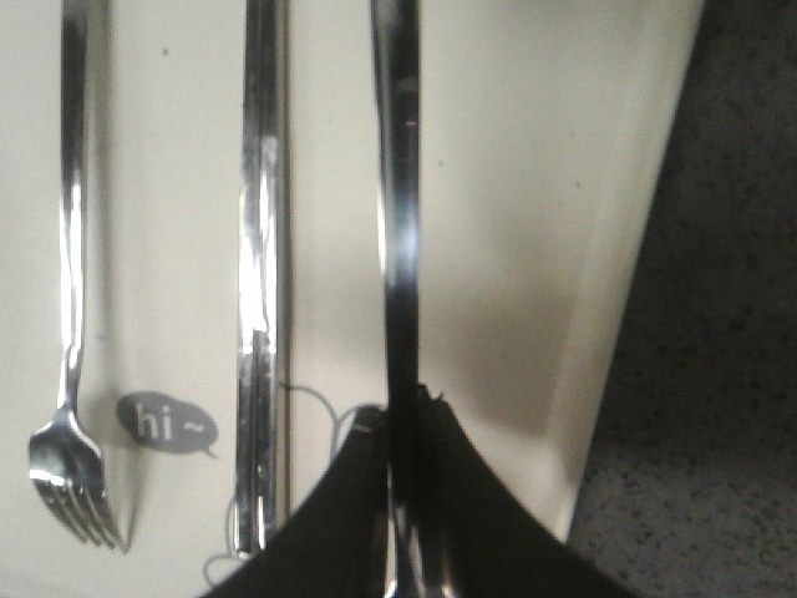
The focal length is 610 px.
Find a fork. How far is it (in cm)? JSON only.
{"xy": [72, 248], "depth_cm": 17.4}
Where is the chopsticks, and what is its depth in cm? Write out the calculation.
Position in the image: (259, 248)
Edge pixels: (239, 278), (287, 279)
Size in pixels = √((287 − 239)² + (279 − 278)²) = 48 px
True size ≈ 1.3 cm
Distance = focal length × true size / size in pixels = 610 × 1.3 / 48 = 16.5 cm
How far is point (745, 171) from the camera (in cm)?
13.5
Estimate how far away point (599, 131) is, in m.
0.138
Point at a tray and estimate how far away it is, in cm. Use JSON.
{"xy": [523, 187], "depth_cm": 14.4}
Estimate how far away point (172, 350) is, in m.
0.174
